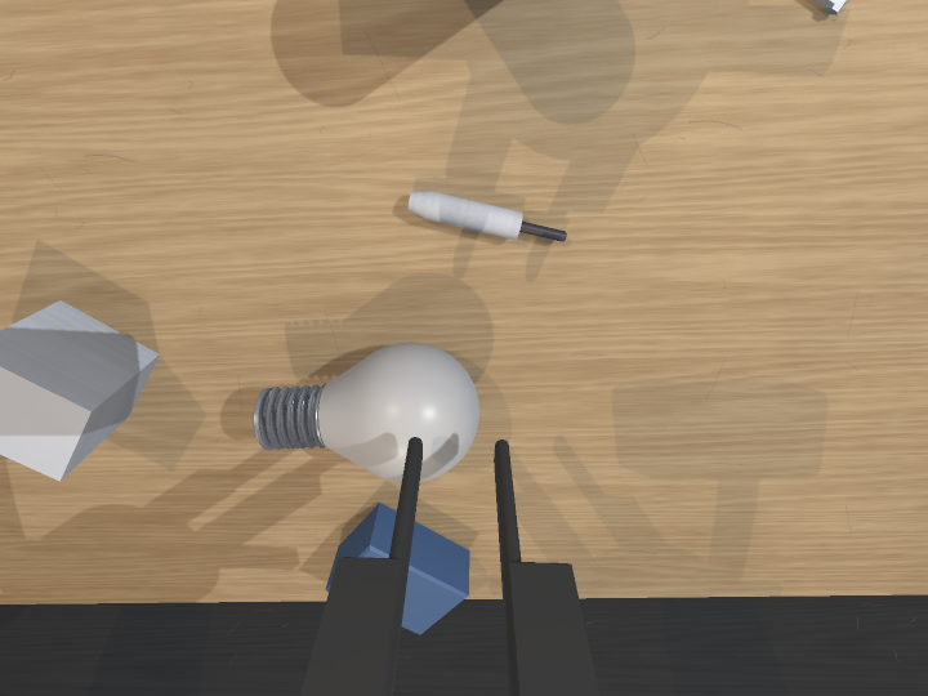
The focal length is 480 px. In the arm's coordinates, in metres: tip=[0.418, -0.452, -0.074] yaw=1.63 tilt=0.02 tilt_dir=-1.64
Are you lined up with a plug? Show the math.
Plug: pixel (477, 215)
Going straight down, the gripper lands at: (460, 407)
Error right in the picture ≈ 0.004 m
Error up in the picture ≈ 0.062 m
Picture right, in the arm's axes = (cos(yaw), sin(yaw)) = (cos(1.63), sin(1.63)) = (-0.059, 0.998)
Picture up, in the arm's axes = (-sin(yaw), cos(yaw)) = (-0.998, -0.059)
Move = error right * picture right + error up * picture up = 0.004 * (-0.059, 0.998) + 0.062 * (-0.998, -0.059) = (-0.062, 0.000) m
Target = tip + move = (0.418, -0.452) + (-0.062, 0.000) = (0.356, -0.452) m
Length of the move = sqrt((-0.062)^2 + 0.000^2) = 0.062 m
Lined up (within 0.02 m)? 0.062 >= 0.02, so no
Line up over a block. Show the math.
Block: pixel (427, 569)
Going straight down, the gripper lands at: (460, 407)
Error right in the picture ≈ -0.014 m
Error up in the picture ≈ -0.109 m
Picture right, in the arm's axes = (cos(yaw), sin(yaw)) = (cos(1.63), sin(1.63)) = (-0.059, 0.998)
Picture up, in the arm's axes = (-sin(yaw), cos(yaw)) = (-0.998, -0.059)
Move = error right * picture right + error up * picture up = -0.014 * (-0.059, 0.998) + (-0.109) * (-0.998, -0.059) = (0.110, -0.008) m
Target = tip + move = (0.418, -0.452) + (0.110, -0.008) = (0.528, -0.460) m
Length of the move = sqrt(0.110^2 + (-0.008)^2) = 0.110 m
Lined up already (within 0.02 m)? 0.110 >= 0.02, so no
